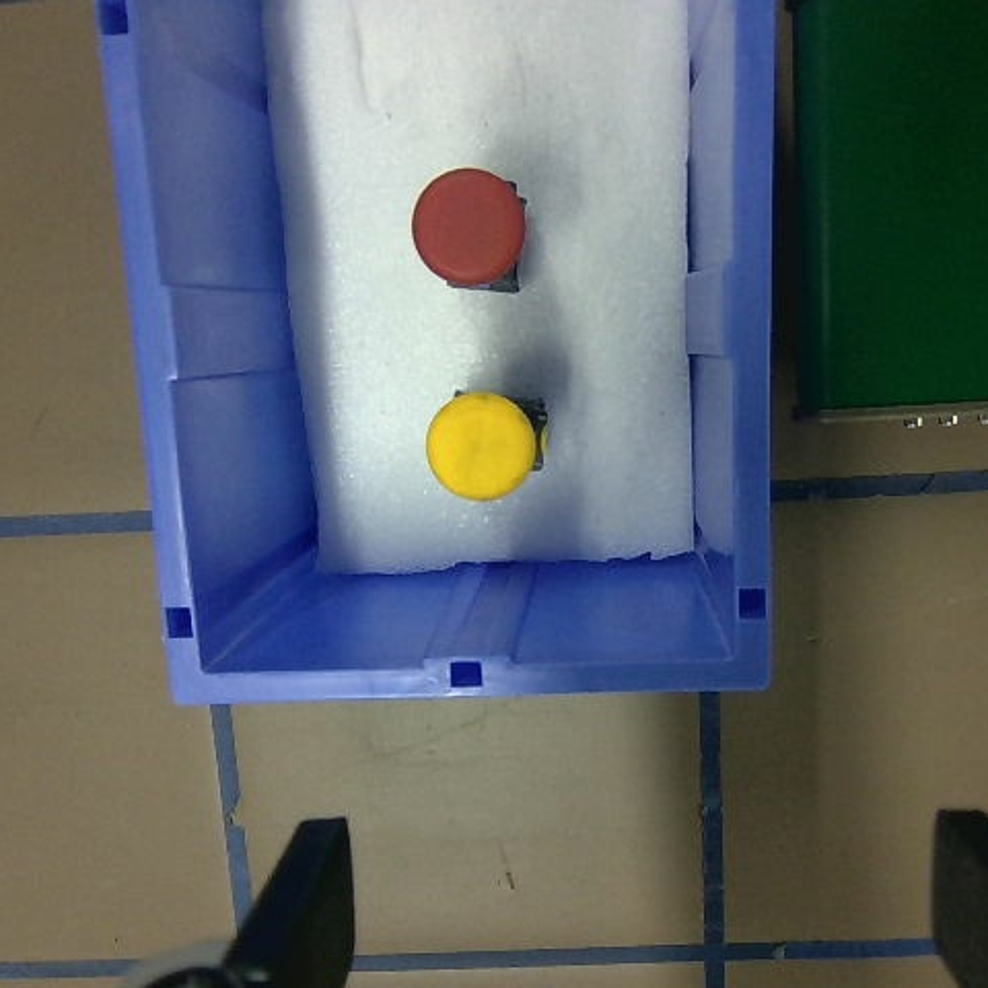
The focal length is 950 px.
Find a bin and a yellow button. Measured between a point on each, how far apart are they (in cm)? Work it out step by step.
Bin: at (208, 414), depth ≈ 33.9 cm
Yellow button: at (482, 447), depth ≈ 33.9 cm
Difference in the image plane ≈ 9.8 cm
Depth difference = 33.9 - 33.9 = 0.0 cm
Distance = sqrt(difference in the image plane^2 + depth difference^2) = sqrt(9.8^2 + 0.0^2) = 9.8 cm
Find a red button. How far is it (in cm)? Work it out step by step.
Position in the image: (468, 227)
Opposite edges: (469, 167), (469, 287)
Size in pixels = 287 - 167 = 120 px
Actual size ≈ 3.8 cm
Depth = focal length * actual size / size in pixels = 950 * 3.8 / 120 = 30.1 cm
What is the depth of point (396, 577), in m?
0.41
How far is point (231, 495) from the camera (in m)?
0.35
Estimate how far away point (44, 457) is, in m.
0.44
